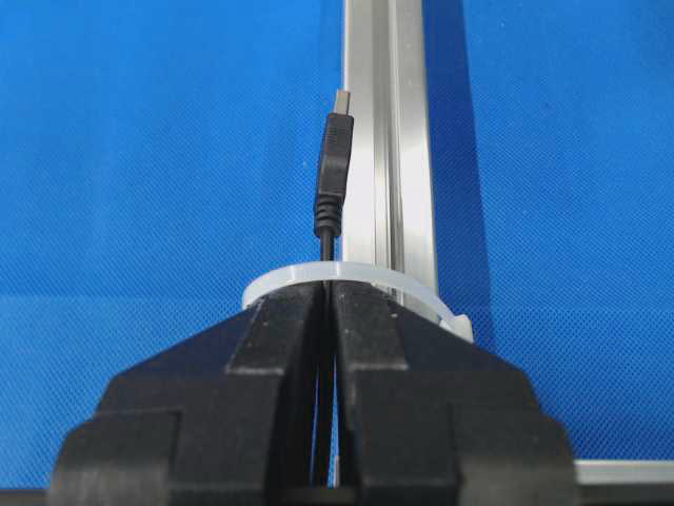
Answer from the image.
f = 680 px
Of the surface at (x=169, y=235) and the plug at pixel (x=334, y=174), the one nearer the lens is the plug at pixel (x=334, y=174).
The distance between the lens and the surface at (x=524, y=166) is 0.26 meters.
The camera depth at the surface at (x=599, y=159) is 0.26 meters.
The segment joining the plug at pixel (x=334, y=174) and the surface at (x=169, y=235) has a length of 0.10 meters.
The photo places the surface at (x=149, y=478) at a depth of 0.06 meters.
